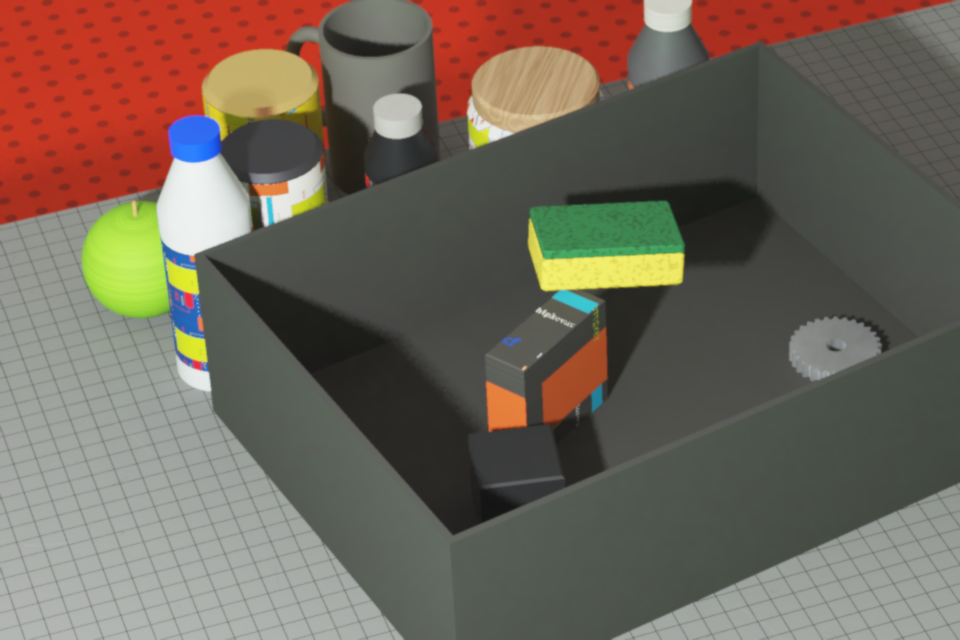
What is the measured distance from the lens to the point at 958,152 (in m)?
2.135

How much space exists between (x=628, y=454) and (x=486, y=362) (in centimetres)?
10.7

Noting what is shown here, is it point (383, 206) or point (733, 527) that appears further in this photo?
point (383, 206)

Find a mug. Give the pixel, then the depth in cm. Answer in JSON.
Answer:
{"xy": [369, 72], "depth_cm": 205.7}

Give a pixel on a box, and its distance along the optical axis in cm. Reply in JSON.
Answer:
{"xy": [550, 366], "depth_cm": 187.4}

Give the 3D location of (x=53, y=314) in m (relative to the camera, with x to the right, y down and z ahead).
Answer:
(-0.270, -0.003, 2.041)

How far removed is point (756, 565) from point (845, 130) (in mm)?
303

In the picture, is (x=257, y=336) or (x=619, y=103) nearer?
(x=257, y=336)

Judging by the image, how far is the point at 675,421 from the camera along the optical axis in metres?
1.928

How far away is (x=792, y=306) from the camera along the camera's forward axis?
2.010m

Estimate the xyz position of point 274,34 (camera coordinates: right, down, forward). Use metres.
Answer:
(-0.221, -0.306, 3.459)

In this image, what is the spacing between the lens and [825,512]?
71.94 inches

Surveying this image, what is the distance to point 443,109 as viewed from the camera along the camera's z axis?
131.26 inches

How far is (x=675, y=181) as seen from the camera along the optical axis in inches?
80.90

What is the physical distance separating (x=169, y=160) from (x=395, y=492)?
5.263ft

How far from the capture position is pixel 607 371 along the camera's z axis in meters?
1.967

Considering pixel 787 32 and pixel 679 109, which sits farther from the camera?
pixel 787 32

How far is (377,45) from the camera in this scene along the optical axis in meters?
2.128

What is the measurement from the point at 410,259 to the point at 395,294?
0.99 inches
